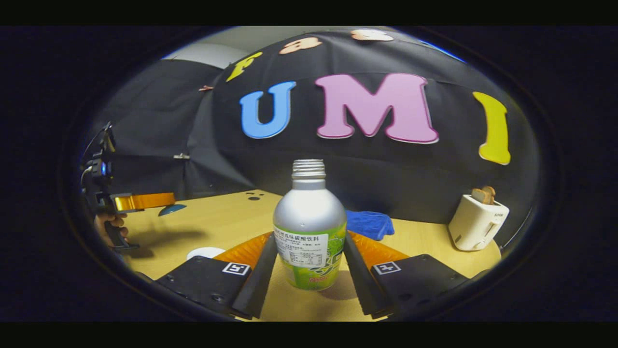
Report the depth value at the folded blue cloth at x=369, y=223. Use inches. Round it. The depth is 16in.
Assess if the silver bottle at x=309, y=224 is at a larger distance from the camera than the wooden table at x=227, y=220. Nope.
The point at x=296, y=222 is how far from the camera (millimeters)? About 106mm.
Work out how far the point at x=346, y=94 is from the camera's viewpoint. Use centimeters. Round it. The camera is 35cm from the point at x=346, y=94.
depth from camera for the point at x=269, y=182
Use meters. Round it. Around 0.67m.
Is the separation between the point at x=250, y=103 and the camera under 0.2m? Nope.
